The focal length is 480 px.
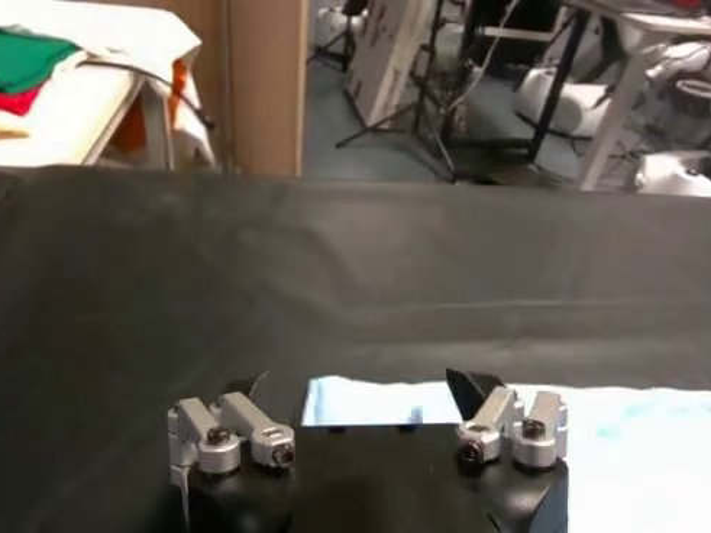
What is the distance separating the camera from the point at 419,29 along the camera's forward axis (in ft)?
6.841

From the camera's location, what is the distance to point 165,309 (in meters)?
0.283

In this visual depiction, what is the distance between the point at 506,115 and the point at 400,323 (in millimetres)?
2919

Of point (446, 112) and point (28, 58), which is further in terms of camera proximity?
point (446, 112)

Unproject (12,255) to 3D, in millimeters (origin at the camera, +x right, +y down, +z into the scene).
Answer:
(-224, -7, 302)

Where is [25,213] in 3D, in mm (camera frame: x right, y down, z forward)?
(-239, -38, 335)

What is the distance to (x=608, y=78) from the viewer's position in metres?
2.698

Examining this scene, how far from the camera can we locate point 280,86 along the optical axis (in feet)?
4.339

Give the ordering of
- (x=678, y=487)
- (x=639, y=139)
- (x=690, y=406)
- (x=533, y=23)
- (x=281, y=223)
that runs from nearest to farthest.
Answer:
(x=678, y=487) → (x=690, y=406) → (x=281, y=223) → (x=639, y=139) → (x=533, y=23)

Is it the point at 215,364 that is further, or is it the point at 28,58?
the point at 28,58

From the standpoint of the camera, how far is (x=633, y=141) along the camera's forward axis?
9.140 ft

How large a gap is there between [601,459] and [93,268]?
0.314m

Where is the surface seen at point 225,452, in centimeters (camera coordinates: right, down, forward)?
(-4.2, 6.0, 15.1)

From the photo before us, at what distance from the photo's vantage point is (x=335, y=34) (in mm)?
3252

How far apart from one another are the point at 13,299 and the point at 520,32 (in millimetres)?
3731

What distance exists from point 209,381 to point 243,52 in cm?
146.0

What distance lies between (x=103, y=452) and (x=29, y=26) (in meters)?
0.587

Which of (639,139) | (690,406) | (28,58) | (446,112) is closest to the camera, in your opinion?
(690,406)

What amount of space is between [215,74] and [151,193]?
142.3 centimetres

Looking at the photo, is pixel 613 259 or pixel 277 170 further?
pixel 277 170

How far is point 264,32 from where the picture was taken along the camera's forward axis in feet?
4.302

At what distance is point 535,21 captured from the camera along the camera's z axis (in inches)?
129.27

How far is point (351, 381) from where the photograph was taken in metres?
0.257
